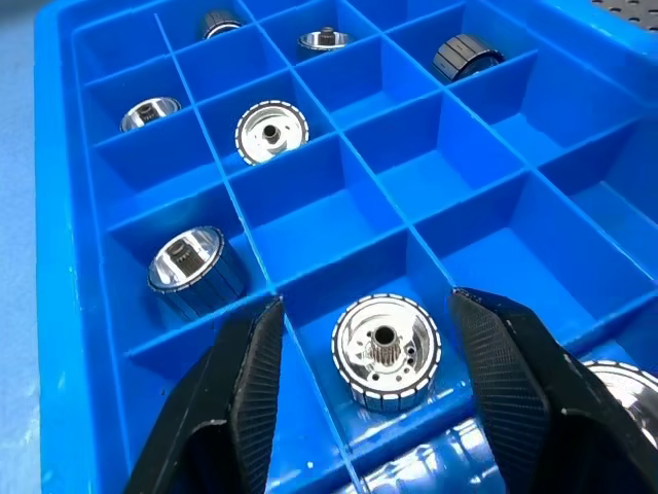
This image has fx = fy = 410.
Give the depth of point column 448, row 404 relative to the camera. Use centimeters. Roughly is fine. It's about 11 centimeters away.
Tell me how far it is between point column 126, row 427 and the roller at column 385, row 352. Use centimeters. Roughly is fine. Roughly 8 centimeters.
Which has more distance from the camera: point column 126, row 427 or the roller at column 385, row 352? The farther one is the roller at column 385, row 352.
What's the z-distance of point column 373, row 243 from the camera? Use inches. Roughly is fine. I'd estimate 6 inches.
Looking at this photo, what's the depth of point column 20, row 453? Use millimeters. 161 millimeters.
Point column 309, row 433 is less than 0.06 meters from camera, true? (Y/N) N.
